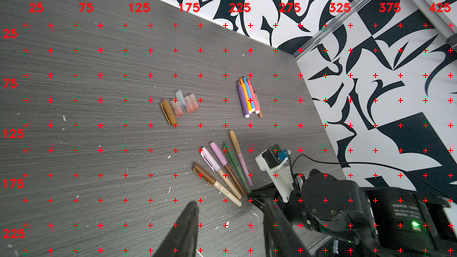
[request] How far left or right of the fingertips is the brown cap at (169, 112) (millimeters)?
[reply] 129 to the left
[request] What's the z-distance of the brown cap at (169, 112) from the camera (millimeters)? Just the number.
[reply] 368
